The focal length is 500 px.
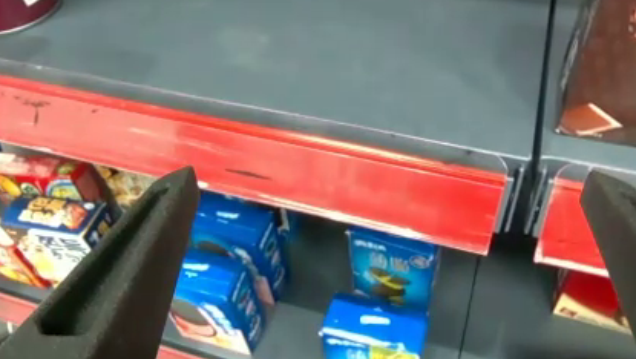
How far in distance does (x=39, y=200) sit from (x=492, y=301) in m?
0.598

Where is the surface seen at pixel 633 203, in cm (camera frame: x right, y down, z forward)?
(6.8, 0.5, 10.2)

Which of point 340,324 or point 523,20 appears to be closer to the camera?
point 523,20

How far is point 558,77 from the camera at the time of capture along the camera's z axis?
251 mm

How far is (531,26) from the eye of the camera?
28.3 centimetres

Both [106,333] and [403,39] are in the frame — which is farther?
[403,39]

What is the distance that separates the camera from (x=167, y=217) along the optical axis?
0.106 meters

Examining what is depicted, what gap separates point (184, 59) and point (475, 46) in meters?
0.165

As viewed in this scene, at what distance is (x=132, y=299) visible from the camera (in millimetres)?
89

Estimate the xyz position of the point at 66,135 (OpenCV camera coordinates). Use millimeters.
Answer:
(-147, -25, 307)

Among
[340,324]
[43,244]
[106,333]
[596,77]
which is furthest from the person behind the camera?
[43,244]

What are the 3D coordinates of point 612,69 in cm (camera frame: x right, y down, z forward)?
(11.6, -4.3, 19.0)

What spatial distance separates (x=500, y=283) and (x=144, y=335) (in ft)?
2.084

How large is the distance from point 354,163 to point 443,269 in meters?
0.478

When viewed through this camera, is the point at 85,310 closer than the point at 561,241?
Yes

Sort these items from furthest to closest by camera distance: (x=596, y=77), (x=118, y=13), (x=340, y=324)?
(x=340, y=324) > (x=118, y=13) > (x=596, y=77)

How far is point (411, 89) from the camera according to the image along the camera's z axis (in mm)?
257

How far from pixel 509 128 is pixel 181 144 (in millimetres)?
170

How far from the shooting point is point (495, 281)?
2.146 feet

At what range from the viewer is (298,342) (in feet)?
2.110

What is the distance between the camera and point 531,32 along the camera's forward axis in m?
0.278

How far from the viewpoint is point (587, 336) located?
58.9cm
